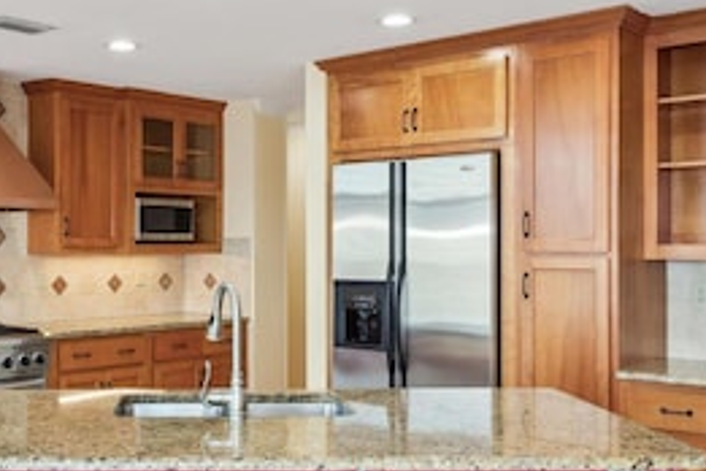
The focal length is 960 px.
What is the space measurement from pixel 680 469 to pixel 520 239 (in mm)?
2089

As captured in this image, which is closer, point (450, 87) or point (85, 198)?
point (450, 87)

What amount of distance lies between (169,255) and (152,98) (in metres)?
1.11

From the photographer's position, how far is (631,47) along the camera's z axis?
14.2 feet

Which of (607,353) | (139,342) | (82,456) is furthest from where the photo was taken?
(139,342)

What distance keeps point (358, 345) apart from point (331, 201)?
0.73 m

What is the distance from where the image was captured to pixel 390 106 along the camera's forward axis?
4.75 meters

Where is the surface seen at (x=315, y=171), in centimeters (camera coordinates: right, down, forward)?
(-21, -33, 498)

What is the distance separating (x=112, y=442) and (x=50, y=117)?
354 centimetres

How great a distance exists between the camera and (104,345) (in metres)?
5.31

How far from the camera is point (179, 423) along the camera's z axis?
2.53 m

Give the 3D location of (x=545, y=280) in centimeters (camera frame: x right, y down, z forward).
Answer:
(81, 20, 435)

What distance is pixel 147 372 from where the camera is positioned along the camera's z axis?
5590 millimetres

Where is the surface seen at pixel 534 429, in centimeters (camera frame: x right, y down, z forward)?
(46, 50, 259)

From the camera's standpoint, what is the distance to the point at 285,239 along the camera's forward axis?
6.77 metres

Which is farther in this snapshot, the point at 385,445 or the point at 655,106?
the point at 655,106

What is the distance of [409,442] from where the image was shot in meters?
2.40

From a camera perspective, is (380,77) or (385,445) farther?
(380,77)

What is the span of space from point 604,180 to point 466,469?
7.30ft

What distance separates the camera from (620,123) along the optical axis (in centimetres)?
420

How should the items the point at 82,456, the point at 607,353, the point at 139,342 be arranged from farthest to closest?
1. the point at 139,342
2. the point at 607,353
3. the point at 82,456

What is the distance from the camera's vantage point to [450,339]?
4.49 m

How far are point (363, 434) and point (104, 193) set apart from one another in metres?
3.60
